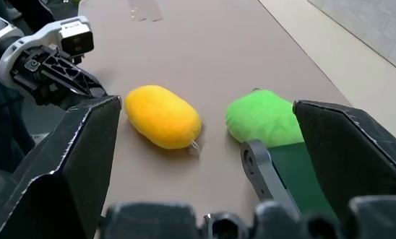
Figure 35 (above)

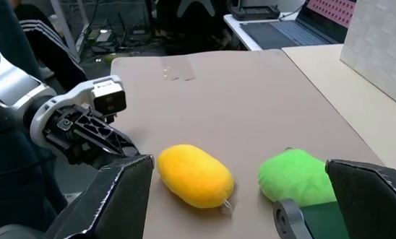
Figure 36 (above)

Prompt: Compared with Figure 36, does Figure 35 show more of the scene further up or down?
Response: Down.

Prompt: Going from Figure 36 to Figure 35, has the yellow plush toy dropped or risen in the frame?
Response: Risen.

